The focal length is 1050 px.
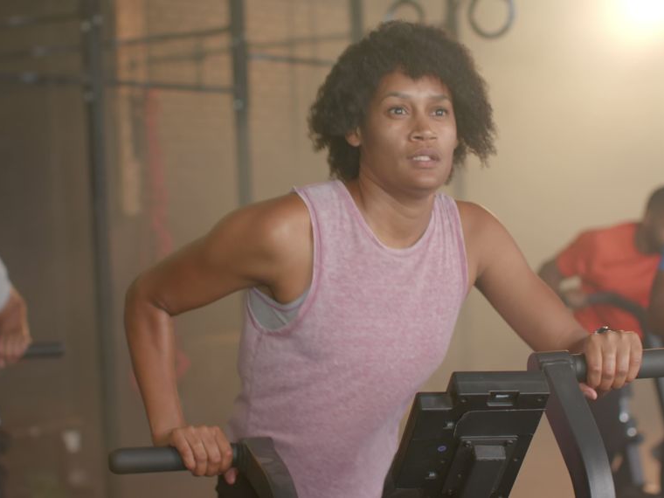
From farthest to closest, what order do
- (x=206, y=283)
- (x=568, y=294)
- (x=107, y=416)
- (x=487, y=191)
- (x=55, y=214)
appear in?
(x=55, y=214) → (x=487, y=191) → (x=107, y=416) → (x=568, y=294) → (x=206, y=283)

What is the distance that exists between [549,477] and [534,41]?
2138 millimetres

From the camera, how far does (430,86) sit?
1.71m

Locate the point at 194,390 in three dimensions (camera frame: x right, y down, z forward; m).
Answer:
(-0.67, 0.70, 5.16)

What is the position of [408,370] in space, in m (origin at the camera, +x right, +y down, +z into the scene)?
(0.12, 0.20, 1.70)

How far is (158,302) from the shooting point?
5.58ft

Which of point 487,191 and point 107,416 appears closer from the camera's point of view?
point 107,416

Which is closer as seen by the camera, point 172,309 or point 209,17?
point 172,309

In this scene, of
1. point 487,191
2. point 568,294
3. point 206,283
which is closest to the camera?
point 206,283

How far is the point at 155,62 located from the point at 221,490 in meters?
4.01

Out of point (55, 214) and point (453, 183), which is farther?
point (55, 214)

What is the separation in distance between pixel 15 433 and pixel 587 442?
184 inches

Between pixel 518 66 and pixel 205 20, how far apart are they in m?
1.67

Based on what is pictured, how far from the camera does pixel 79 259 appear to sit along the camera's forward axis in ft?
21.3

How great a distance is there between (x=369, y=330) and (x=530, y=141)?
11.4 feet

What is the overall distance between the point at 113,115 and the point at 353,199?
13.9 feet

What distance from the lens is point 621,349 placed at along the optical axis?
1.43 meters

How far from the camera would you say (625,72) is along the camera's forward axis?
14.8 ft

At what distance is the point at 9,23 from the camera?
4.22 meters

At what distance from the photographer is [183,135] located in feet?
17.8

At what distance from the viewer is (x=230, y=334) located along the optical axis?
5.40 m

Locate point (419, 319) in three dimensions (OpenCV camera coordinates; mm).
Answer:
(141, 113, 1687)

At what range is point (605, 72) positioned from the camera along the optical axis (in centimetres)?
463
